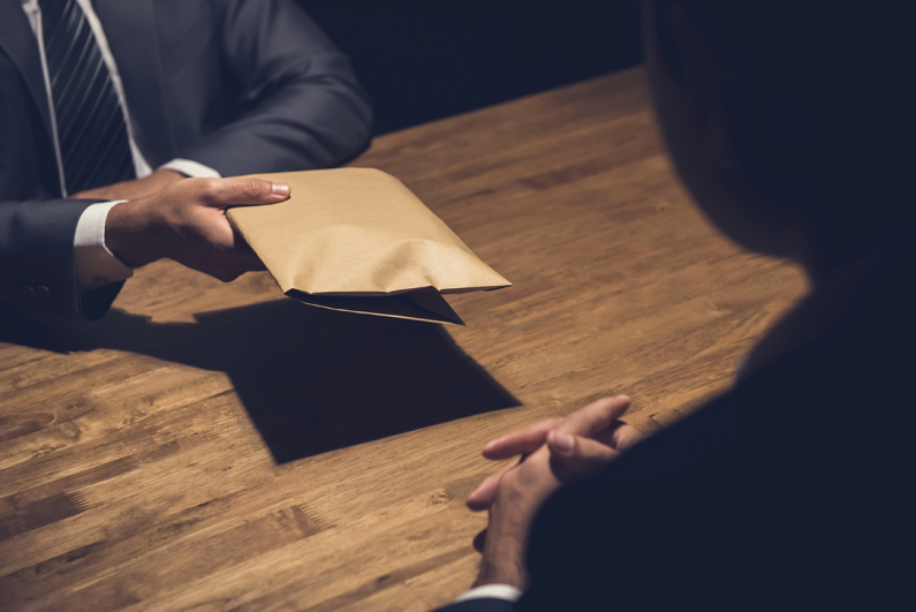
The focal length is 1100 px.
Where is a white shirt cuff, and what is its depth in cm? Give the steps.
Position in the image: (96, 250)
Edges: (92, 204), (98, 287)
Span in pixels = sqrt((98 - 92)^2 + (287 - 204)^2) = 83 px
Real span ≈ 7.5 cm
Depth = focal length * real span / span in pixels = 1100 * 7.5 / 83 = 99.4 cm
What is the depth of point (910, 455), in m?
0.606
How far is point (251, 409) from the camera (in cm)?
85.9
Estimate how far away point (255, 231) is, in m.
0.829
